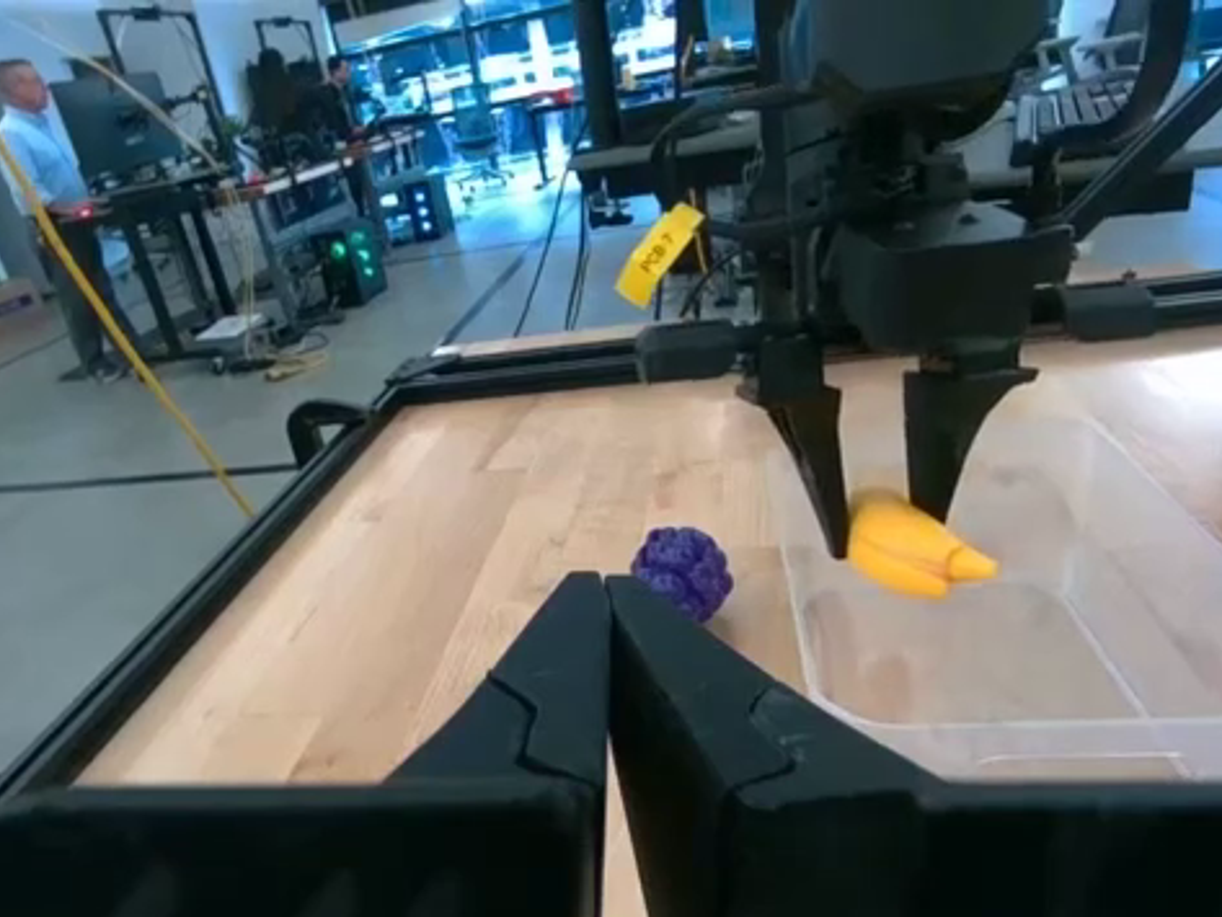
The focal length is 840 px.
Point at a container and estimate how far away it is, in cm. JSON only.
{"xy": [1122, 662], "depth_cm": 33.6}
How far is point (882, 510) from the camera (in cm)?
32.0
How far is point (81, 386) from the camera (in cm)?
426.0
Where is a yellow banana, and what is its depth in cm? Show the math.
Location: (908, 554)
Endpoints: (892, 586), (934, 521)
Size in pixels = √((934 − 892)² + (586 − 521)²) = 77 px
True size ≈ 2.8 cm
Depth = focal length × true size ÷ size in pixels = 840 × 2.8 ÷ 77 = 30.5 cm
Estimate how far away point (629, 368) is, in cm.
71.4
